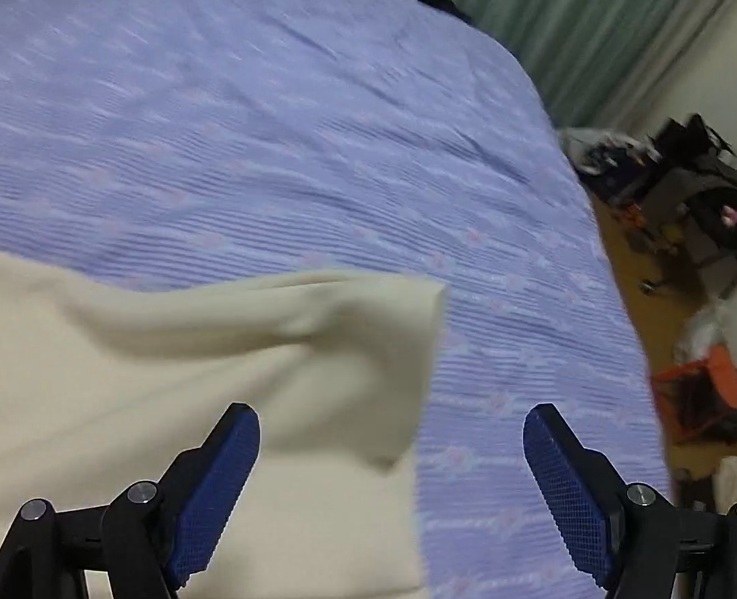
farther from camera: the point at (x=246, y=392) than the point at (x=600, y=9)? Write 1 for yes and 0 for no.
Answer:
0
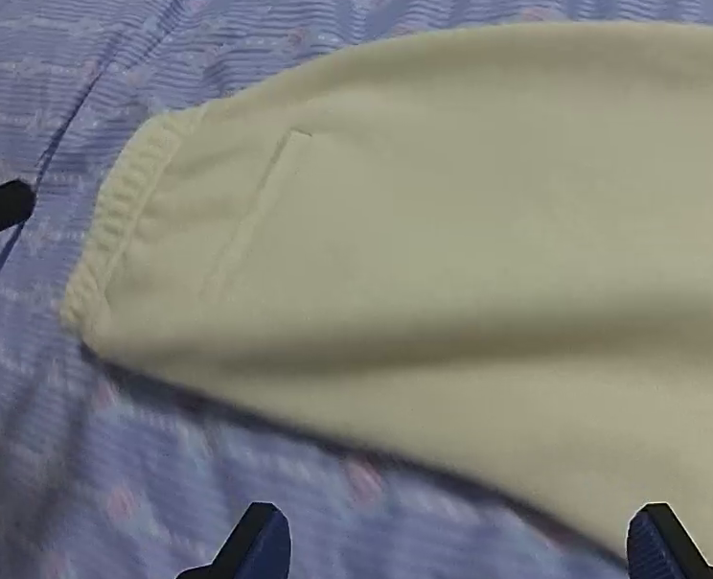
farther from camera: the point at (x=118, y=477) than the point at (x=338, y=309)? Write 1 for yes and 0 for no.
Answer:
1
